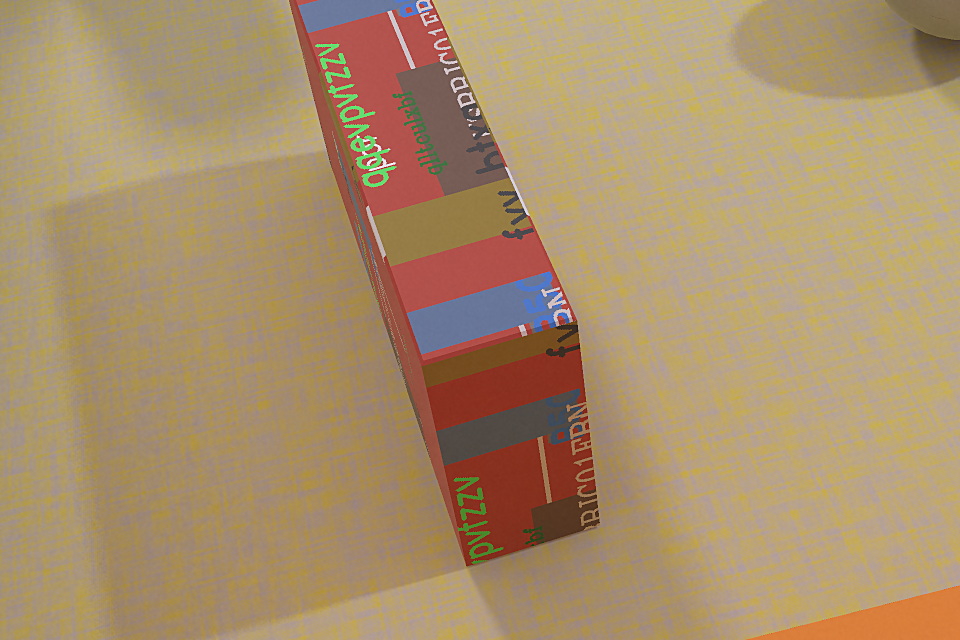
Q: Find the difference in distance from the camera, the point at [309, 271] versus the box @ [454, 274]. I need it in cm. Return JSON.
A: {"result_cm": 12.5}
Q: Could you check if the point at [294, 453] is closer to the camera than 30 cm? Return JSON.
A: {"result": false}
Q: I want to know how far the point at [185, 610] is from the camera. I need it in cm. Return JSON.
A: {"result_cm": 43.1}
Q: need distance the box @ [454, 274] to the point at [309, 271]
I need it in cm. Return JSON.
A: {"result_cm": 13.4}
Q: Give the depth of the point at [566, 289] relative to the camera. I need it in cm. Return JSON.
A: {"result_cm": 49.3}
